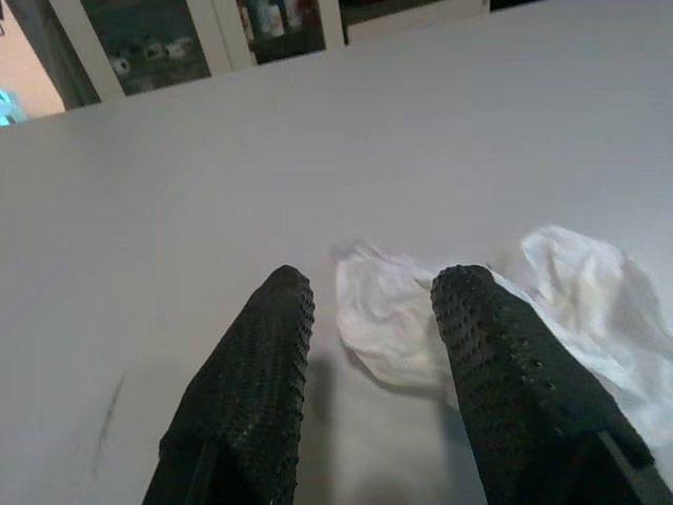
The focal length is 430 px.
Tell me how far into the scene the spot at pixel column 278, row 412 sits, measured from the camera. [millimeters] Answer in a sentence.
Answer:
The image puts the spot at pixel column 278, row 412 at a depth of 64 millimeters.
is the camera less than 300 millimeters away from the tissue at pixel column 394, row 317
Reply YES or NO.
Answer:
YES.
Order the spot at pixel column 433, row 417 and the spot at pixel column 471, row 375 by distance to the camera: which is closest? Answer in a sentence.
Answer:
Checking the spot at pixel column 433, row 417 against the spot at pixel column 471, row 375, the one with less depth is the spot at pixel column 471, row 375.
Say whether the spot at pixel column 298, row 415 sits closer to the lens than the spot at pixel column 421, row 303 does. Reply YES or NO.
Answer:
YES.
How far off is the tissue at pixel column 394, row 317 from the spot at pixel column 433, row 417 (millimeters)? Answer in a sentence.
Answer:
A string stretched from the spot at pixel column 433, row 417 to the tissue at pixel column 394, row 317 would measure 30 millimeters.
